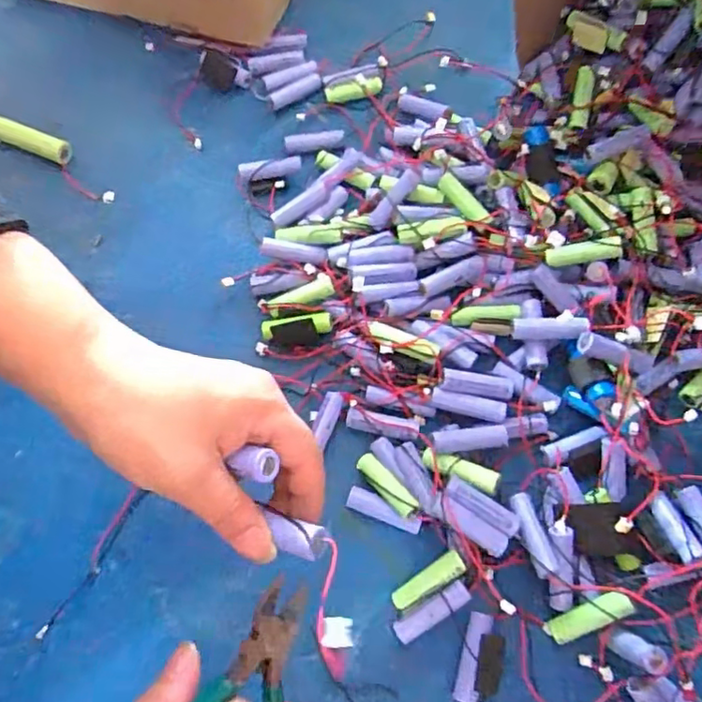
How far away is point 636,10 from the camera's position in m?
0.46

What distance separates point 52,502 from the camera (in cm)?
41.0

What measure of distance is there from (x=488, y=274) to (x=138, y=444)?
0.958 ft

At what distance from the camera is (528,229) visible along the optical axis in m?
0.43

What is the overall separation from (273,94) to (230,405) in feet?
1.22

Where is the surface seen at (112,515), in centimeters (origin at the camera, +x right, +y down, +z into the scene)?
(-15.8, 10.8, 39.8)

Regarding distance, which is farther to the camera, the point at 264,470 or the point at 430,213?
the point at 430,213

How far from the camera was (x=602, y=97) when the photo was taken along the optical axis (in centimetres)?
46.7

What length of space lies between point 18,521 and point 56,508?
0.03m

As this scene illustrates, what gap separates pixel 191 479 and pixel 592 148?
1.212ft

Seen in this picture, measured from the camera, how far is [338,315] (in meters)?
0.43

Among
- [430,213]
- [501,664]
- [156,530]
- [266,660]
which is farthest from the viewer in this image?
[430,213]

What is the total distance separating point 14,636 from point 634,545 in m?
0.39

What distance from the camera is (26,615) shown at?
1.259 ft

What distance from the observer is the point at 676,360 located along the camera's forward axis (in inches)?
16.05

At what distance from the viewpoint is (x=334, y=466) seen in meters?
0.41

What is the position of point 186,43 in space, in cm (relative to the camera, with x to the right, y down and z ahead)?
(-15.0, -28.0, 54.6)

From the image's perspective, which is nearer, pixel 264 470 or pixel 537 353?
pixel 264 470

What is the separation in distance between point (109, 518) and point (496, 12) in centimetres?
62.4

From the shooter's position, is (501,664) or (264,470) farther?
(501,664)

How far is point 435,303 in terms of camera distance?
43.0cm

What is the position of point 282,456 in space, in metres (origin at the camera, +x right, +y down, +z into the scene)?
(-0.029, 0.045, 0.254)

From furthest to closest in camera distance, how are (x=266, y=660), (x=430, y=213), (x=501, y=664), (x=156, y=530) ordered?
1. (x=430, y=213)
2. (x=156, y=530)
3. (x=501, y=664)
4. (x=266, y=660)
